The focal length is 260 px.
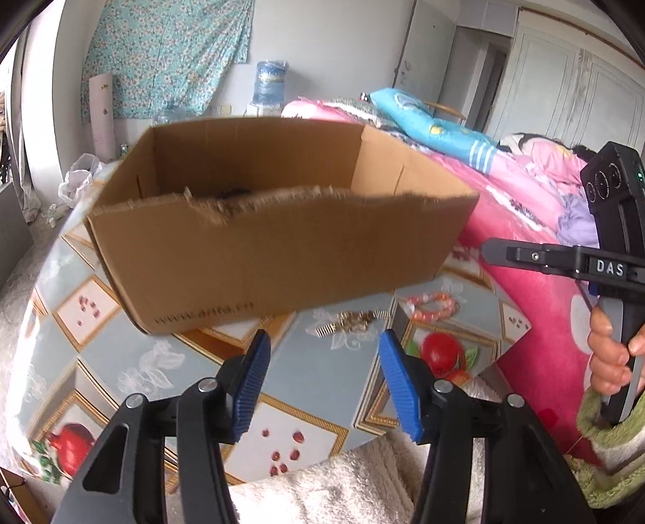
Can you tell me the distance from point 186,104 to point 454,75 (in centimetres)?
286.1

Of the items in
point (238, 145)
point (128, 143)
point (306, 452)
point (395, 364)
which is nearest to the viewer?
point (395, 364)

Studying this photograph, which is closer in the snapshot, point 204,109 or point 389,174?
point 389,174

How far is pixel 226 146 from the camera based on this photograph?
282 millimetres

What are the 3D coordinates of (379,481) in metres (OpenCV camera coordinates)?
(0.039, 0.147, 0.124)

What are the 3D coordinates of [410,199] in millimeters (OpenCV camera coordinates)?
(59, -43, 164)

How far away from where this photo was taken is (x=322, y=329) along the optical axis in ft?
0.650

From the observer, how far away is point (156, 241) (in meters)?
0.113

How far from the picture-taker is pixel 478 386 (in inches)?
7.33

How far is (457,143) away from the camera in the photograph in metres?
0.649

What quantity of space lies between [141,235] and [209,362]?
0.326 ft

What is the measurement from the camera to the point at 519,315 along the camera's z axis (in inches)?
9.81

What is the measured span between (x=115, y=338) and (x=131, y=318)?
38 mm

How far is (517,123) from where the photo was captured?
1679 millimetres

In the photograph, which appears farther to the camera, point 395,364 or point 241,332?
point 241,332

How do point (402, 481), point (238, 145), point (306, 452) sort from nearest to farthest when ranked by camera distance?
point (306, 452) → point (402, 481) → point (238, 145)

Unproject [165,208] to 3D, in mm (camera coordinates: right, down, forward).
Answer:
(-73, -26, 103)

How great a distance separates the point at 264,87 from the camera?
1.598m

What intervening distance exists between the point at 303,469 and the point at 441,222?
0.694 feet

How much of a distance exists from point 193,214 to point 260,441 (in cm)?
13.4

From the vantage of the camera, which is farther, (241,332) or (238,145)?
(238,145)

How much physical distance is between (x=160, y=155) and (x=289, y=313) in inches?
9.64

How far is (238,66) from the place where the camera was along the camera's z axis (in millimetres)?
1513
